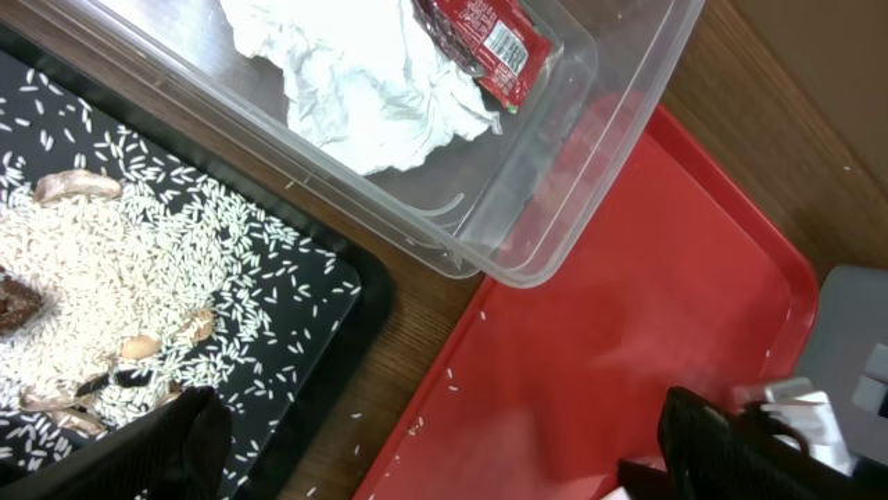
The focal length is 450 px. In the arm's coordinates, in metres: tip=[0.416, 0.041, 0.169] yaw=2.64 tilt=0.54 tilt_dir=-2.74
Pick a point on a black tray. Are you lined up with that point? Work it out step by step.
Black tray: pixel (343, 325)
Spot straight below the gripper: (336, 296)
Gap right in the picture ≈ 0.004 m
Gap up in the picture ≈ -0.017 m
Picture right, in the arm's axes = (cos(yaw), sin(yaw)) = (cos(2.64), sin(2.64)) = (-0.877, 0.481)
Picture up, in the arm's axes = (-sin(yaw), cos(yaw)) = (-0.481, -0.877)
Move = gap right * picture right + gap up * picture up = 0.004 * (-0.877, 0.481) + (-0.017) * (-0.481, -0.877) = (0.005, 0.017) m
New position = tip + move = (0.416, 0.041) + (0.005, 0.017) = (0.421, 0.058) m
Length of the move = sqrt(0.005^2 + 0.017^2) = 0.018 m
Lined up (within 0.02 m)? 0.018 < 0.02, so yes
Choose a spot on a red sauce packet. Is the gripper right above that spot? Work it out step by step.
Red sauce packet: pixel (491, 22)
Spot straight below the gripper: (336, 296)
Gap right in the picture ≈ 0.086 m
Gap up in the picture ≈ 0.161 m
Picture right, in the arm's axes = (cos(yaw), sin(yaw)) = (cos(2.64), sin(2.64)) = (-0.877, 0.481)
Picture up, in the arm's axes = (-sin(yaw), cos(yaw)) = (-0.481, -0.877)
Move = gap right * picture right + gap up * picture up = 0.086 * (-0.877, 0.481) + 0.161 * (-0.481, -0.877) = (-0.153, -0.100) m
New position = tip + move = (0.416, 0.041) + (-0.153, -0.100) = (0.263, -0.059) m
Length of the move = sqrt((-0.153)^2 + (-0.100)^2) = 0.183 m
Lined up (within 0.02 m)? 0.183 >= 0.02, so no
